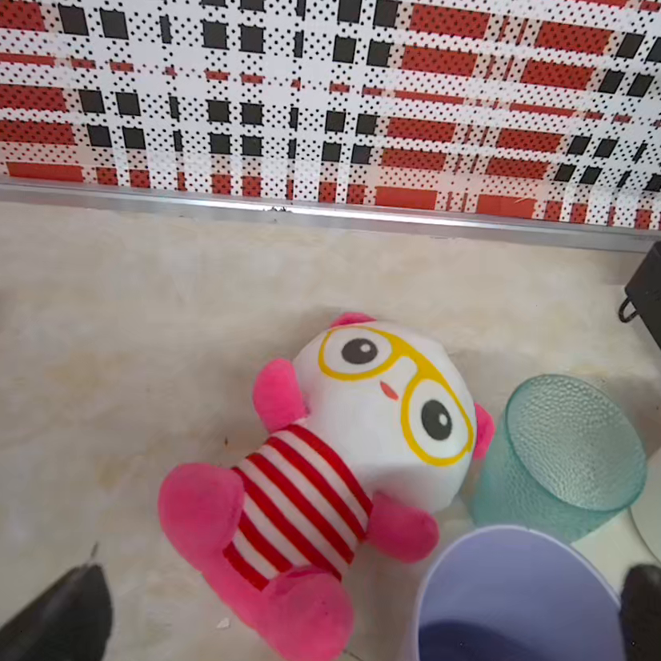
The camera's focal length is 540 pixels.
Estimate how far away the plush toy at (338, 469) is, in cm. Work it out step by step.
Actual size ~ 17.5 cm
Edges: (222, 599), (444, 352)
Size in the image = sqrt((444 - 222)**2 + (599 - 352)**2) = 332 px
Distance from the camera = focal length * actual size / size in the image = 540 * 17.5 / 332 = 28.5 cm
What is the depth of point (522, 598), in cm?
24.4
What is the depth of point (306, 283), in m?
0.47
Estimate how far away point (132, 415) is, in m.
0.36
